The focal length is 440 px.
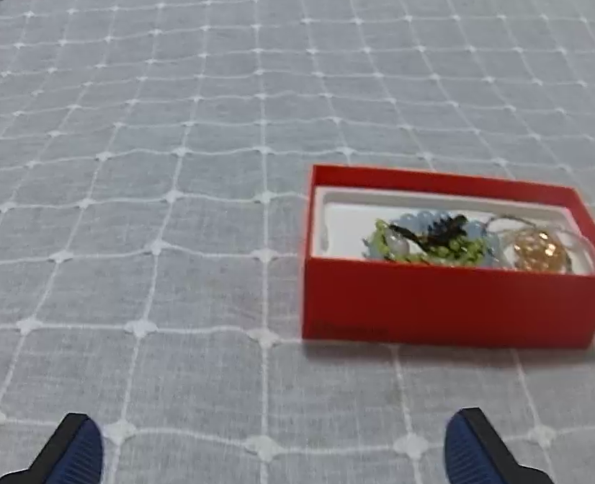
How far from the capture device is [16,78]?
629 millimetres

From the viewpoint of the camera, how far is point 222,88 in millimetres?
580

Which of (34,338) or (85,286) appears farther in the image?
(85,286)

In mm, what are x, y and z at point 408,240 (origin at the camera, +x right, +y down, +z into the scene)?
(61, -1, 284)

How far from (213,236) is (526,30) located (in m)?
0.579

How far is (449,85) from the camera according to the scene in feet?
1.960

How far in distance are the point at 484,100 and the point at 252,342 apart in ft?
1.441

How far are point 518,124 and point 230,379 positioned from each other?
435 mm

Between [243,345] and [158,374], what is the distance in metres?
0.049

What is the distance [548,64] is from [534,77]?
0.044 meters

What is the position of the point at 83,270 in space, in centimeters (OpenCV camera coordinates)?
(-14.1, 1.8, 32.6)

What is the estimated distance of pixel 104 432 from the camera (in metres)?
0.230

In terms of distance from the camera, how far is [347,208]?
1.018 ft

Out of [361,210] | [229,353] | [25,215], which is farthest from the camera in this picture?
[25,215]

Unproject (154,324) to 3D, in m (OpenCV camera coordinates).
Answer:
(-0.082, 0.047, 0.289)

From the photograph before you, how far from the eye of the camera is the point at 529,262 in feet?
0.914

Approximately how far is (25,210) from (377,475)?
332 mm

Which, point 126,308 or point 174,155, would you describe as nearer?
point 126,308

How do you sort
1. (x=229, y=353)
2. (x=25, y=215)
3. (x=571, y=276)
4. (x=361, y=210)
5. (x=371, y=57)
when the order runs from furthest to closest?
(x=371, y=57) → (x=25, y=215) → (x=361, y=210) → (x=229, y=353) → (x=571, y=276)

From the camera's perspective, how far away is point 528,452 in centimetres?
22.4

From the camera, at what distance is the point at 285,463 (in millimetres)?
222

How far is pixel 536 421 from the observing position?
238 mm

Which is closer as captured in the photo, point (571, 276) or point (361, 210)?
point (571, 276)
